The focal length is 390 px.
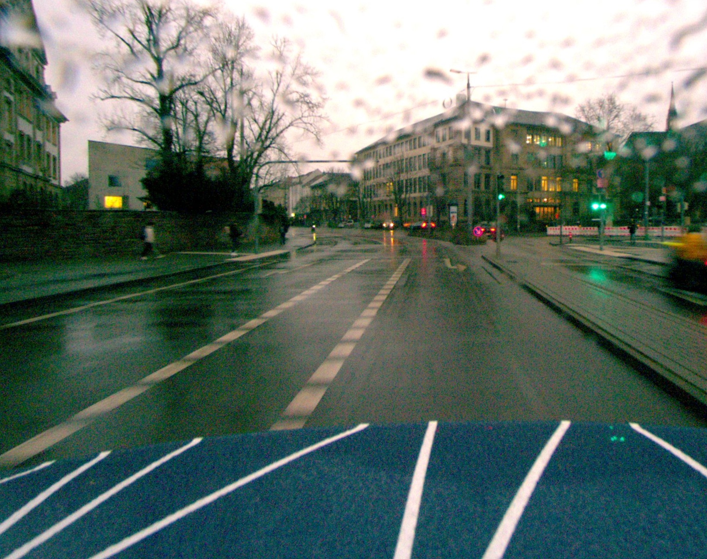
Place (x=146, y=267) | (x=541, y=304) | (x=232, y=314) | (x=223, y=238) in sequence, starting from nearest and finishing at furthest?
(x=541, y=304) → (x=232, y=314) → (x=146, y=267) → (x=223, y=238)

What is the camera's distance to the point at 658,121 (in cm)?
4477

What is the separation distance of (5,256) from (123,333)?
15.6 m

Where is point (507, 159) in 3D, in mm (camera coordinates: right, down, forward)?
(28092, -21406, 64555)

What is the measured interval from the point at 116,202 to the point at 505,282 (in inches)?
3311

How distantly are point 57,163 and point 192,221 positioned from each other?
44.3 metres

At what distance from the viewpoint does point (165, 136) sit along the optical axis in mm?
31025

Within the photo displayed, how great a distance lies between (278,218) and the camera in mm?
36045

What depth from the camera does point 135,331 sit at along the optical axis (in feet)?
25.7

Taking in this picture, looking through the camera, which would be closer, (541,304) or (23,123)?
(541,304)

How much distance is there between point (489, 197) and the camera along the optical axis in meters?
66.4

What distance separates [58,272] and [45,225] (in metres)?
5.33

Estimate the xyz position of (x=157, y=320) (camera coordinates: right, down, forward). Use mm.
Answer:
(-3465, 693, 8473)

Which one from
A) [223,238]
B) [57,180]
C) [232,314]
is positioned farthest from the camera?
[57,180]

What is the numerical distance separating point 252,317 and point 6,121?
4135 cm

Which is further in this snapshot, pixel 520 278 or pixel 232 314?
pixel 520 278

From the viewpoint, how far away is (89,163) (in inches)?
2897

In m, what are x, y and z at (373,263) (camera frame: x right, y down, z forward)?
(1.07, -0.71, 16.93)

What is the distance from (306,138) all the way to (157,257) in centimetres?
1324

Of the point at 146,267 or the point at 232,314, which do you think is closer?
the point at 232,314

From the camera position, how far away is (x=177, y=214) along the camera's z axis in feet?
81.1

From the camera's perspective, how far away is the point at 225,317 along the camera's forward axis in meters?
8.32

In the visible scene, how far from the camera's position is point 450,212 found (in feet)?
189
